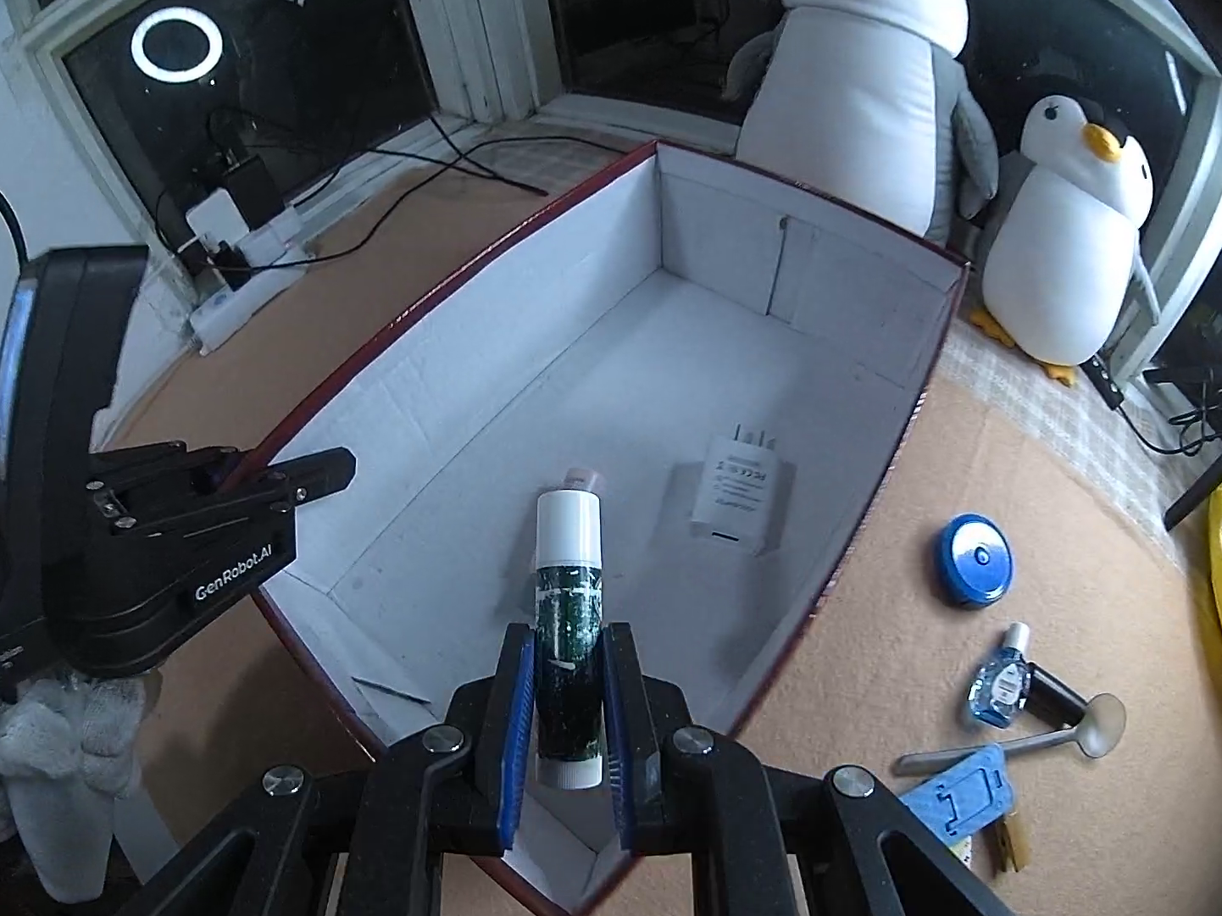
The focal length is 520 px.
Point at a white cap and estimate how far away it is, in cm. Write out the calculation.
Pixel: (569, 527)
Endpoints: (568, 489), (568, 565)
Size in pixels = 565 - 489 = 76 px
Actual size ≈ 1.9 cm
Depth = focal length * actual size / size in pixels = 520 * 1.9 / 76 = 13.0 cm
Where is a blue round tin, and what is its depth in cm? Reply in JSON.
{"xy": [978, 560], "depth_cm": 20.5}
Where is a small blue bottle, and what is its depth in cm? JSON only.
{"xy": [1001, 679], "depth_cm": 17.3}
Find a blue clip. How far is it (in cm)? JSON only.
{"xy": [963, 797], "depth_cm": 15.3}
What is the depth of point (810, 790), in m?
0.068
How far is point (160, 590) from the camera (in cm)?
9.8
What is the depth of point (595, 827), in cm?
18.9
